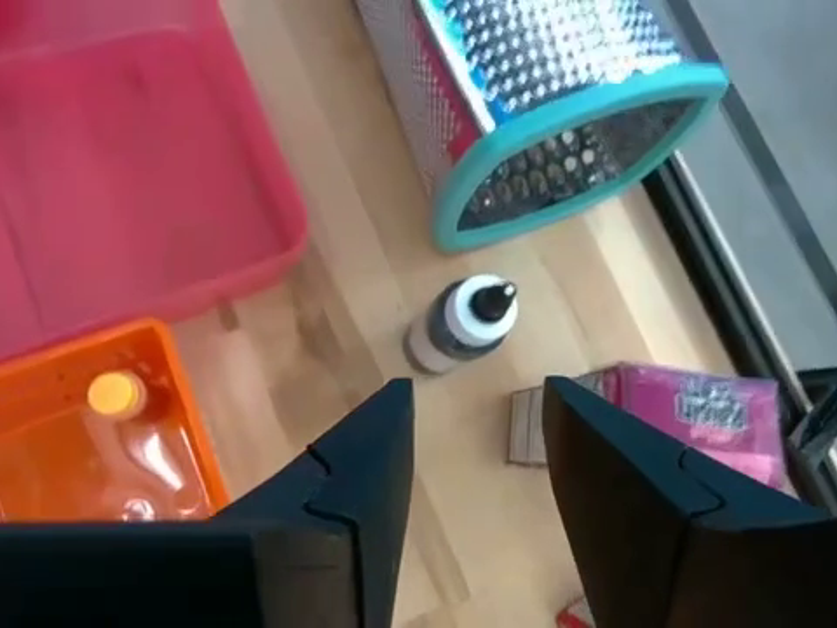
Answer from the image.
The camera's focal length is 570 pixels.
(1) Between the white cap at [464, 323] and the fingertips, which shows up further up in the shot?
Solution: In the shot, the white cap at [464, 323] appears further up.
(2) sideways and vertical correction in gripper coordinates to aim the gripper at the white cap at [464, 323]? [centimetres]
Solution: The sideways and vertical offset from the gripper's axis to the white cap at [464, 323] is 0.1 centimeters to the right and 3.0 centimeters down.
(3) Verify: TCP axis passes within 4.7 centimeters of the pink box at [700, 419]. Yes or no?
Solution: No.
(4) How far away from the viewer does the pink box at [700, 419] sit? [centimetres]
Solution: Relative to the camera, the pink box at [700, 419] sits at a depth of 20.9 centimeters.
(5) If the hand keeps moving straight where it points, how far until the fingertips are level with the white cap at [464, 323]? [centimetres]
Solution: The approach depth from the fingertips to the white cap at [464, 323] is about 11.7 centimeters.
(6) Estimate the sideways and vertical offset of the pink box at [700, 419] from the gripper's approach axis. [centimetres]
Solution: The alignment correction needed for the pink box at [700, 419] in gripper coordinates is 8.7 centimeters to the right and 5.6 centimeters down.
